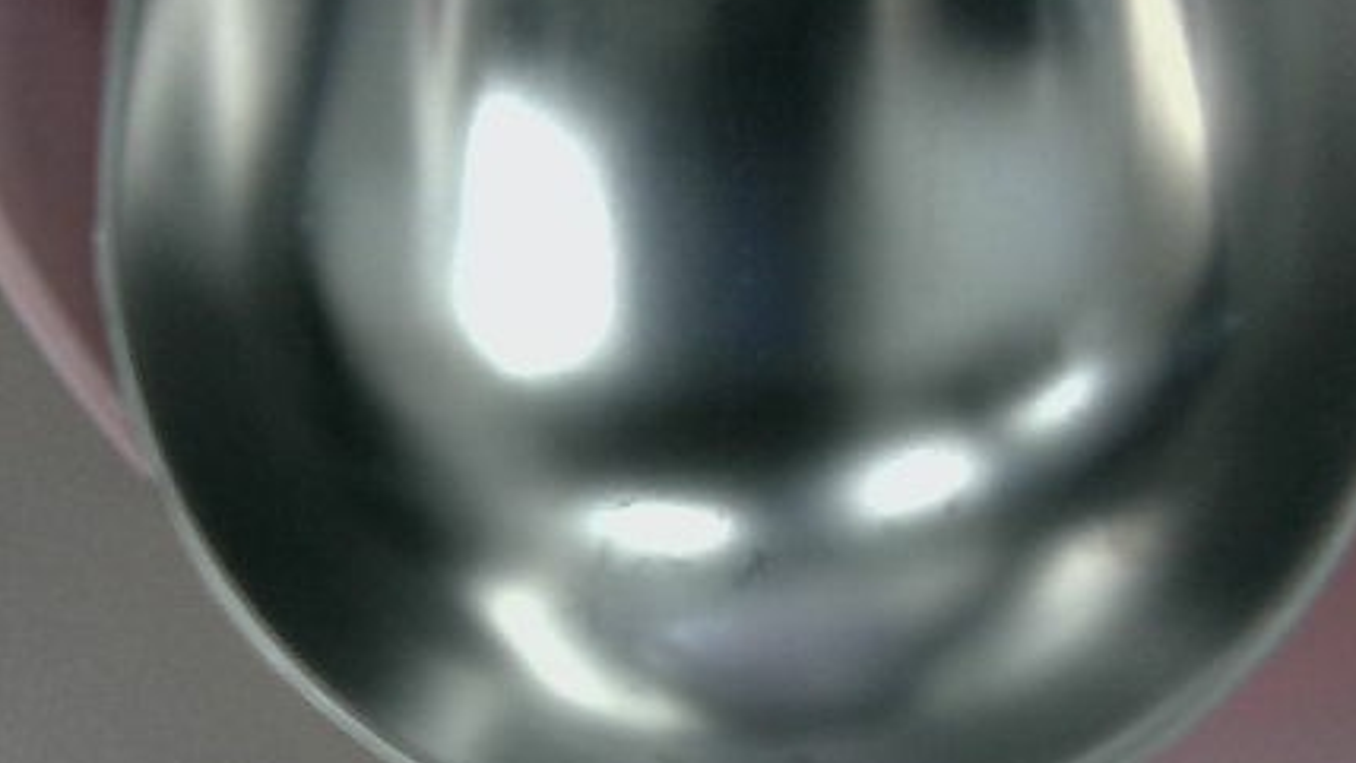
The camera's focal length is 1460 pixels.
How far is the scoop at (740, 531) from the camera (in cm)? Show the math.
Physical size ≈ 8.1 cm
Edges: (188, 531), (1348, 531)
Size in pixels = 1348 − 188 = 1160 px
Depth = focal length × physical size ÷ size in pixels = 1460 × 8.1 ÷ 1160 = 10.2 cm
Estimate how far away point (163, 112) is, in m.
0.108
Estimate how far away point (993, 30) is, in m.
0.107
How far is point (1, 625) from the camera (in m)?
0.233
